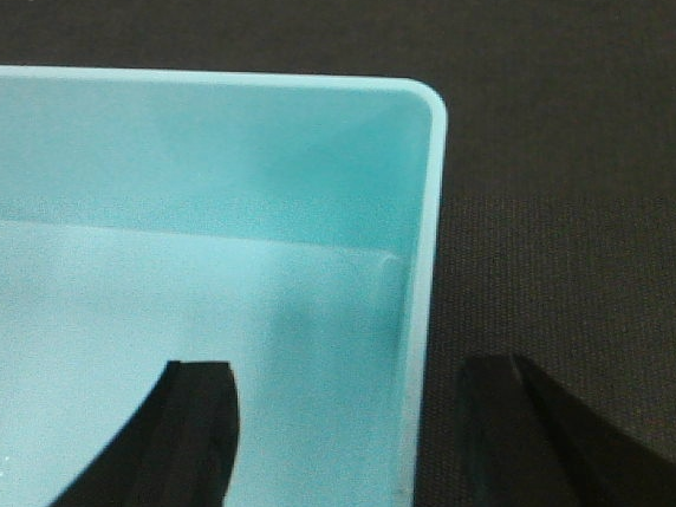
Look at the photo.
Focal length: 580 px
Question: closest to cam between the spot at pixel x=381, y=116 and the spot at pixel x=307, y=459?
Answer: the spot at pixel x=381, y=116

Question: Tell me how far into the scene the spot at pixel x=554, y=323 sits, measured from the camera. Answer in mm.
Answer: approx. 233 millimetres

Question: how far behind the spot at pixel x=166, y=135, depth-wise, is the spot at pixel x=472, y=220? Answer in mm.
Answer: approx. 49 millimetres

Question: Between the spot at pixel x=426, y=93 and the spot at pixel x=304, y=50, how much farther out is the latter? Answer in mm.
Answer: approx. 137 millimetres

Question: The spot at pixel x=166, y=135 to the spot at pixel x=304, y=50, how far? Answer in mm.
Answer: approx. 127 millimetres

